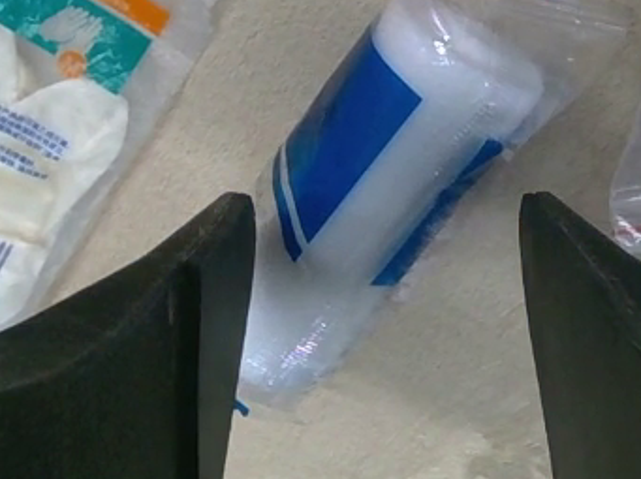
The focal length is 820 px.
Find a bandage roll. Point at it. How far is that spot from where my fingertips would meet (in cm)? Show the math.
Where the fingertips would meet: pixel (386, 208), depth ≈ 15.0 cm
Bandage roll: pixel (431, 96), depth ≈ 13.3 cm
Forward = object depth − fingertip depth = 13.3 − 15.0 = -1.7 cm
Right of the fingertips ≈ 0.8 cm
Down from the fingertips ≈ -2.0 cm
Distance = √(forward² + right² + down²) = √((-1.7)² + 0.8² + (-2.0)²) = 2.7 cm
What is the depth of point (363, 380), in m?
0.196
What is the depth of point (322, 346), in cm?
15.9
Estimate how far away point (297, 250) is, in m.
0.147
